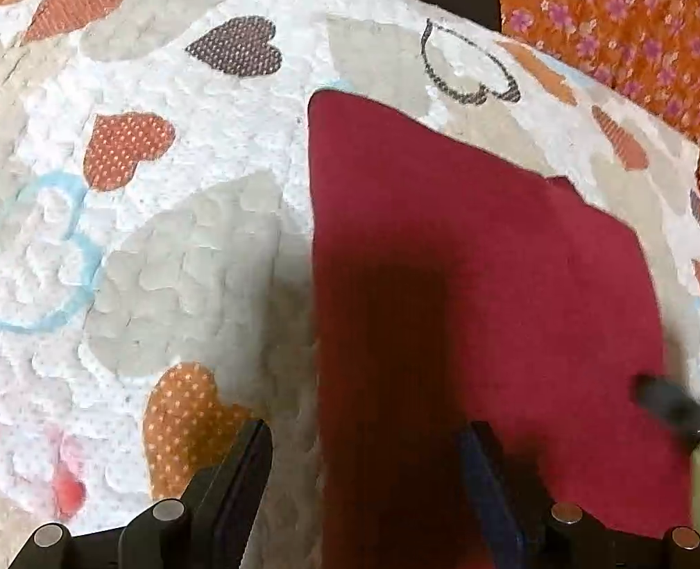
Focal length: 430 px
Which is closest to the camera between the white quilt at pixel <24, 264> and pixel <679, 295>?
That would be the white quilt at pixel <24, 264>.
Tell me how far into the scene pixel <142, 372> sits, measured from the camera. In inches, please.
About 6.6 inches from the camera.
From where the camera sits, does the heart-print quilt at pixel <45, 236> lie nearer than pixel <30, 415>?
No
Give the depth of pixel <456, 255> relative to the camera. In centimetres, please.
I'd say 15.8 centimetres.
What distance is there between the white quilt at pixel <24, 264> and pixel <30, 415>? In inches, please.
The distance is about 3.0 inches.
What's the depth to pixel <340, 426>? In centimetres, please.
Somewhere near 12.6 centimetres.
